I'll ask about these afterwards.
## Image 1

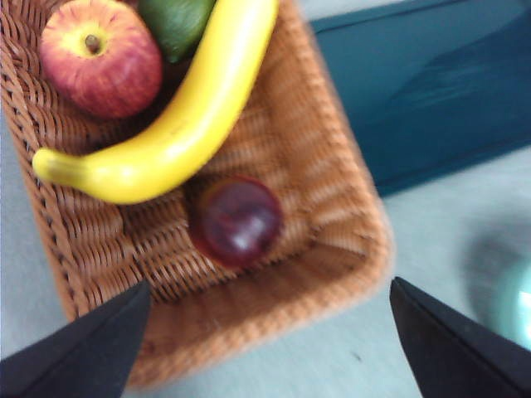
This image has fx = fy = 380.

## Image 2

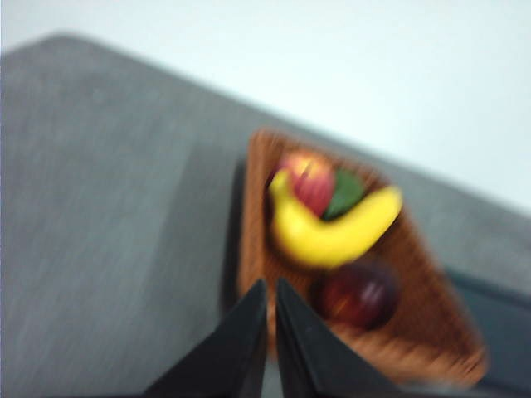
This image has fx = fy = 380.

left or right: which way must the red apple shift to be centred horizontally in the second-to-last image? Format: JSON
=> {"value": "right"}
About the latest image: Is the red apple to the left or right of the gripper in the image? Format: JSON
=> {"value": "right"}
